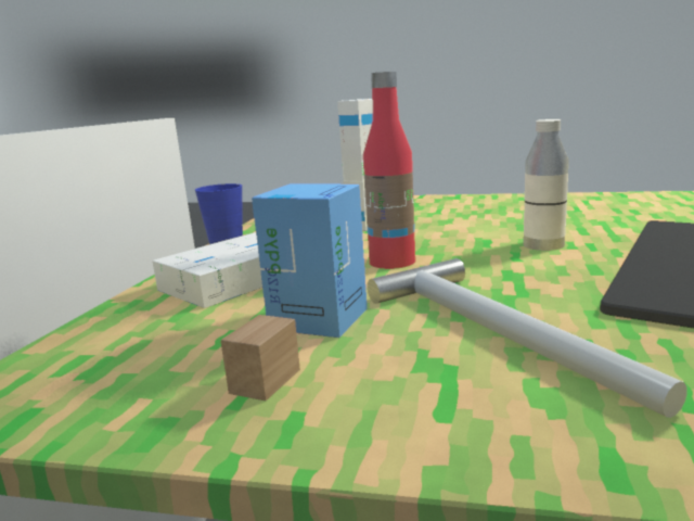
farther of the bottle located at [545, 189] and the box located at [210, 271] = the bottle
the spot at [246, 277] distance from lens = 0.624 m
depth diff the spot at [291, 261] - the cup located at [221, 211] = -0.300 m
